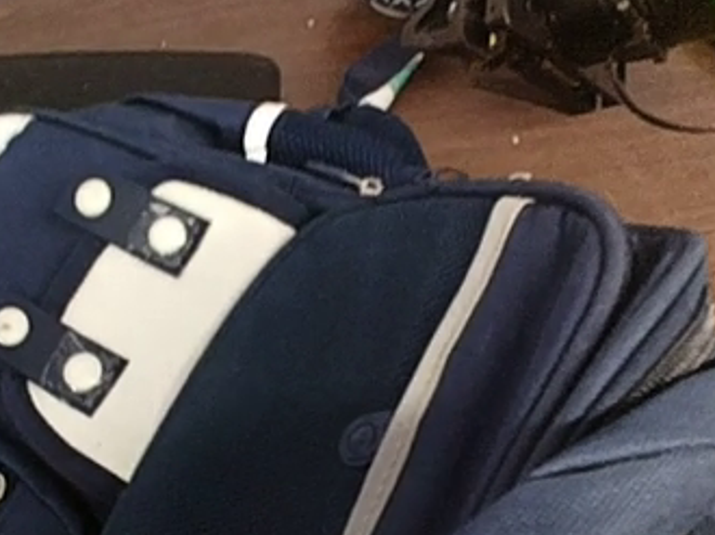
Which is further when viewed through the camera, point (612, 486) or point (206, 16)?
point (206, 16)

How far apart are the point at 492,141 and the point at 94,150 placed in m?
0.267

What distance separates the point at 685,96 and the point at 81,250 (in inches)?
19.04

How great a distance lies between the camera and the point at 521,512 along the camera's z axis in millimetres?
105

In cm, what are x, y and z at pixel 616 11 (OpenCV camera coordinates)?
(11.9, -11.7, 30.7)

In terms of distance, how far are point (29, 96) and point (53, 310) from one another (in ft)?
0.650

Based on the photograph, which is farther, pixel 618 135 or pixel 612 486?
pixel 618 135

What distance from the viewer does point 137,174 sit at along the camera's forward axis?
0.305 meters

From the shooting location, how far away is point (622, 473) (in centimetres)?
11.1

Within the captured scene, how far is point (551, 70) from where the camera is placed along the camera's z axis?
353 millimetres

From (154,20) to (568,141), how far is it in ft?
1.034

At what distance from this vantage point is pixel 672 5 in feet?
0.942

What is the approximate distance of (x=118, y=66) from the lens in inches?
16.77

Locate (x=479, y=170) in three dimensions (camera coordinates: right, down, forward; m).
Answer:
(0.078, -0.062, 0.458)

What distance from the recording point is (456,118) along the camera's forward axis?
1.595 feet

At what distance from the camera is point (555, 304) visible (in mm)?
157

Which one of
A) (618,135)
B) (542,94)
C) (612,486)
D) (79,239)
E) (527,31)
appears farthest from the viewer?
(618,135)

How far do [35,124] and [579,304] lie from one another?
0.878 ft

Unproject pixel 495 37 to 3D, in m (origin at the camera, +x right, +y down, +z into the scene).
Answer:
(0.069, -0.113, 0.344)

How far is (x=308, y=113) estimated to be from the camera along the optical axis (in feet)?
1.112

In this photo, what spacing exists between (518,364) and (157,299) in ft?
0.552

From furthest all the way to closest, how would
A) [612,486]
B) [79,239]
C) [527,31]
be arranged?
[527,31] > [79,239] > [612,486]

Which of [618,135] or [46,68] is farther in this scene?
[618,135]
